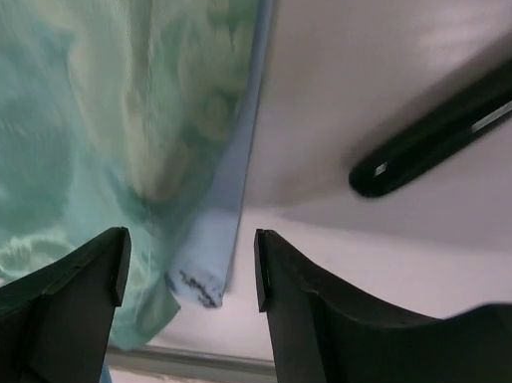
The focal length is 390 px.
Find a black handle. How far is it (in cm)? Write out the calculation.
Pixel: (436, 139)
Endpoints: (428, 113), (454, 153)
Apparent size = √((454 − 428)² + (153 − 113)²) = 48 px
Physical size ≈ 1.4 cm
Depth = focal length × physical size ÷ apparent size = 390 × 1.4 ÷ 48 = 11.4 cm
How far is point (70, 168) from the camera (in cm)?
16.5
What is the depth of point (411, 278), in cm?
16.5
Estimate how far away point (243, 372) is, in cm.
29.3
